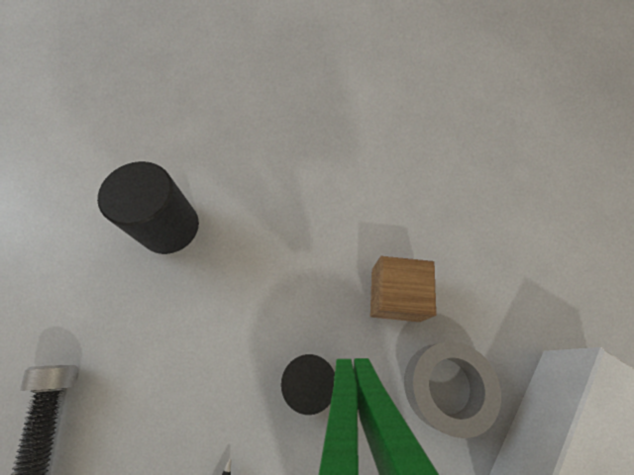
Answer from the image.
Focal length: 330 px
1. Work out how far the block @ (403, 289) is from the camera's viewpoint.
19.3 cm.
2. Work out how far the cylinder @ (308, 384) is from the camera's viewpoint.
18.4 cm.
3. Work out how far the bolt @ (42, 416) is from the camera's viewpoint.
17.8 cm.
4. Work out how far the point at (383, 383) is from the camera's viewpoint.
20.4 cm.
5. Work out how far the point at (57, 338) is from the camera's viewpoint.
20.9 cm.
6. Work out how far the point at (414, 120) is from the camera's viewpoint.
28.1 cm.
